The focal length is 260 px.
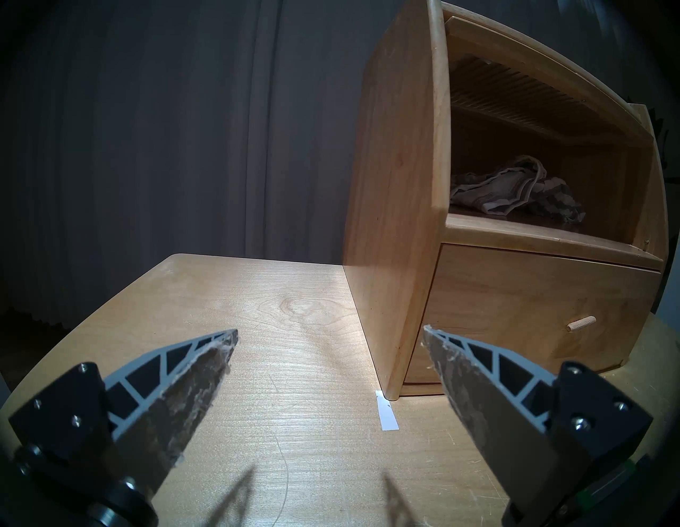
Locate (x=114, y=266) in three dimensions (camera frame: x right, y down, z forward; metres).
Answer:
(-0.971, 0.019, 1.007)

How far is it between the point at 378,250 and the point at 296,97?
83.9 cm

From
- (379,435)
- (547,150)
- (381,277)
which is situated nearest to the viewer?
(379,435)

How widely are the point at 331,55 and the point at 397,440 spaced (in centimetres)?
110.3

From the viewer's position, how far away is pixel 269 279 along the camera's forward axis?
0.448 metres

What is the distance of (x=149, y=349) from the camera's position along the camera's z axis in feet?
0.840

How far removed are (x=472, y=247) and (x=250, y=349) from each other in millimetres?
245

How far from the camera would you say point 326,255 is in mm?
1057

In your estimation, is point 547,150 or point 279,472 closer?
point 279,472

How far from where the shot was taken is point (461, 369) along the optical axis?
0.080 m

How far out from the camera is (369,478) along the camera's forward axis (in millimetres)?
167

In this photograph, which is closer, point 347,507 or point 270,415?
point 347,507

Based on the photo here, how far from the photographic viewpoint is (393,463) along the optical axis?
0.179m

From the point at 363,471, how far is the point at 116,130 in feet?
4.248

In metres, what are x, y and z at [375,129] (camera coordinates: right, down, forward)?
(0.054, -0.180, 0.340)

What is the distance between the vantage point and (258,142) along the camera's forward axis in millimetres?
908

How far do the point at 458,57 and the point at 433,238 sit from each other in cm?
18.0

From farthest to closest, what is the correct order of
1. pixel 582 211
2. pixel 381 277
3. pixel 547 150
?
1. pixel 547 150
2. pixel 582 211
3. pixel 381 277

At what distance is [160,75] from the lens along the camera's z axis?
0.801 meters

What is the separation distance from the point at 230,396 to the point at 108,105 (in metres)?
1.242

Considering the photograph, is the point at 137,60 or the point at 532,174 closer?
the point at 532,174

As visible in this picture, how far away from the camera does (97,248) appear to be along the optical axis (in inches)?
38.50

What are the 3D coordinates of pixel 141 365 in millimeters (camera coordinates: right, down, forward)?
(-56, 30, 67)
